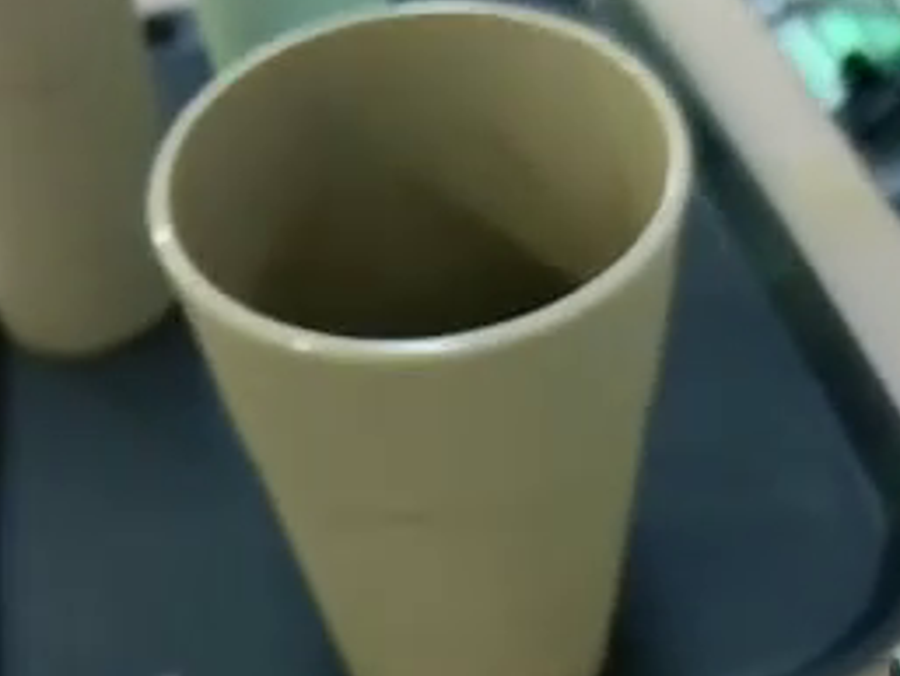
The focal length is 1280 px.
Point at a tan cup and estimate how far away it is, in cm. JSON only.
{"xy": [414, 215], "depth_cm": 25.7}
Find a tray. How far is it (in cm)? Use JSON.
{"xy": [117, 562], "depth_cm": 33.9}
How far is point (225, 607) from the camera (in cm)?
32.6
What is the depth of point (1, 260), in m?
0.360
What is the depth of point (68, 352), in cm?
39.2
